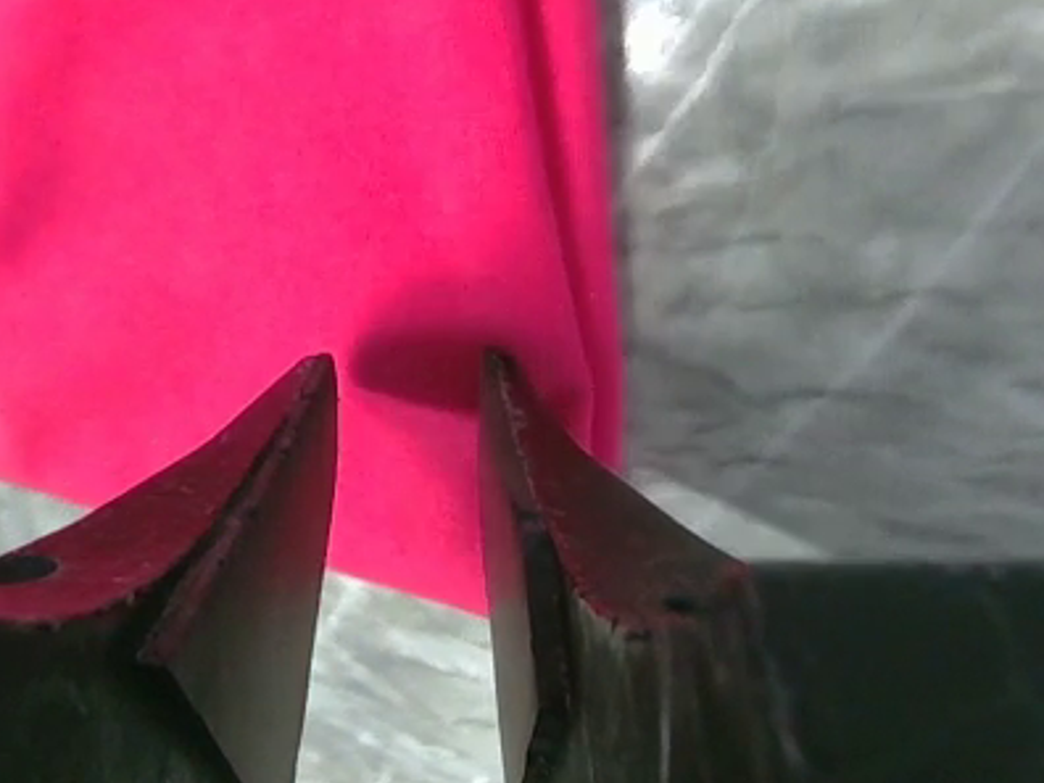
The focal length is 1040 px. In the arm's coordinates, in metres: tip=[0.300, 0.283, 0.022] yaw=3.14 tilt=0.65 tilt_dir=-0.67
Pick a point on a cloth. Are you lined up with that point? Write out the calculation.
Cloth: at (90, 11)
Spot straight below the gripper: (426, 364)
Gap right in the picture ≈ -0.058 m
Gap up in the picture ≈ 0.046 m
Picture right, in the arm's axes = (cos(yaw), sin(yaw)) = (cos(3.14), sin(3.14)) = (-1.000, 0.002)
Picture up, in the arm's axes = (-sin(yaw), cos(yaw)) = (-0.002, -1.000)
Move = gap right · picture right + gap up · picture up = -0.058 · (-1.000, 0.002) + 0.046 · (-0.002, -1.000) = (0.058, -0.046) m
Target = tip + move = (0.300, 0.283) + (0.058, -0.046) = (0.358, 0.237) m
Distance to move = √(0.058² + (-0.046)²) = 0.074 m
Lined up (within 0.02 m)? 0.074 ≥ 0.02, so no
